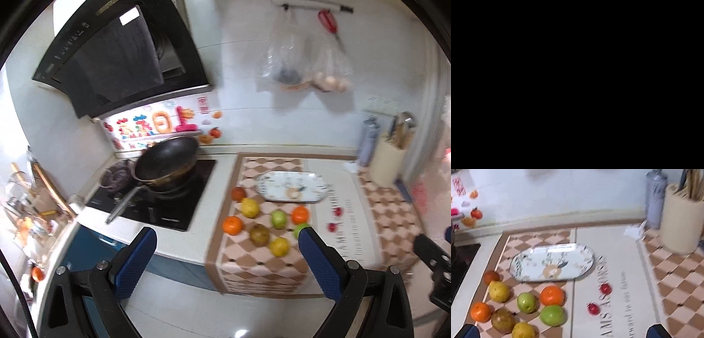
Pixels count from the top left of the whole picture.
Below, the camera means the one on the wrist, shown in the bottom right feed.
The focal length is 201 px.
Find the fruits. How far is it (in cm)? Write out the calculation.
Location: (522, 308)
Edges: (526, 292), (527, 313)
Apparent size = √((527 - 526)² + (313 - 292)²) = 21 px
Physical size ≈ 5.8 cm
Depth = focal length · physical size / apparent size = 201 · 5.8 / 21 = 55.5 cm
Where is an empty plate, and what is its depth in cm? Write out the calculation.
Location: (553, 262)
Edges: (509, 265), (595, 260)
Apparent size = √((595 - 509)² + (265 - 260)²) = 86 px
Physical size ≈ 28.4 cm
Depth = focal length · physical size / apparent size = 201 · 28.4 / 86 = 66.4 cm
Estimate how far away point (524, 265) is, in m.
0.68
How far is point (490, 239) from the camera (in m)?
0.85
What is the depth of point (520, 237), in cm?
80.9
